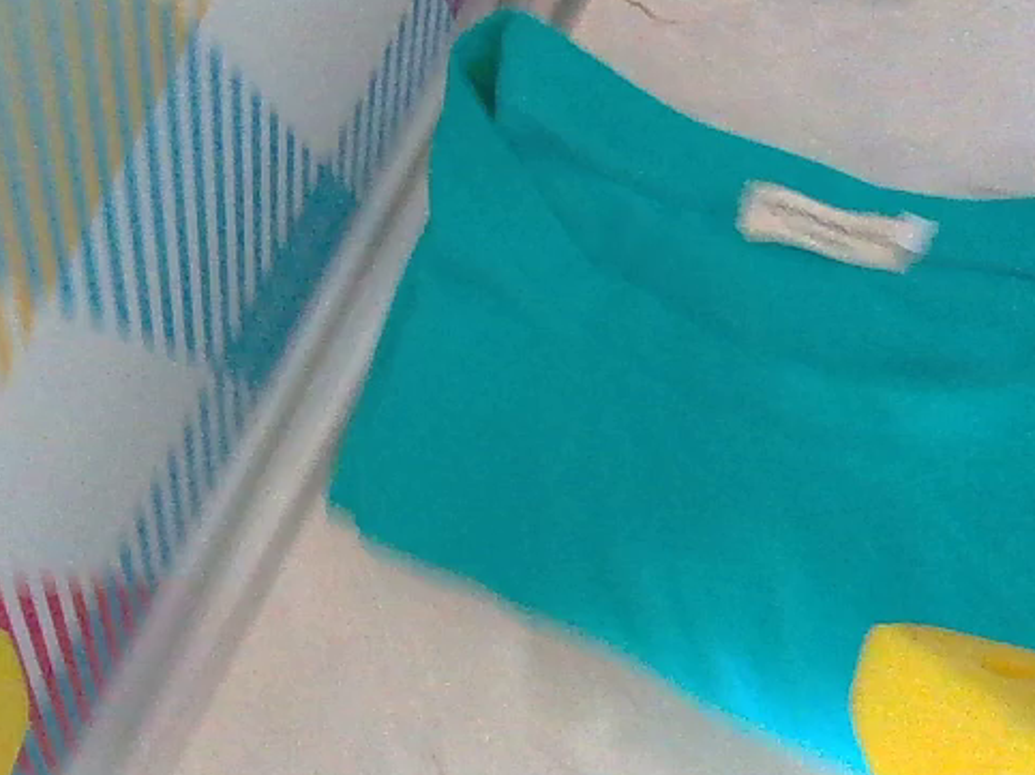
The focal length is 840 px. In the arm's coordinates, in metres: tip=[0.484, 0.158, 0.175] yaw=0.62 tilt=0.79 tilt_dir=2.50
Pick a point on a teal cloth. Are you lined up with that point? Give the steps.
Teal cloth: pixel (721, 450)
Where the gripper would land if lowered vertically: (583, 635)
Offset right in the picture ≈ 0.037 m
Offset up in the picture ≈ 0.043 m
Picture right, in the arm's axes = (cos(yaw), sin(yaw)) = (cos(0.62), sin(0.62)) = (0.814, 0.581)
Picture up, in the arm's axes = (-sin(yaw), cos(yaw)) = (-0.581, 0.814)
Move = offset right * picture right + offset up * picture up = 0.037 * (0.814, 0.581) + 0.043 * (-0.581, 0.814) = (0.005, 0.056) m
New position = tip + move = (0.484, 0.158) + (0.005, 0.056) = (0.489, 0.214) m
Distance to move = sqrt(0.005^2 + 0.056^2) = 0.056 m
Lined up (within 0.02 m)? 0.056 >= 0.02, so no
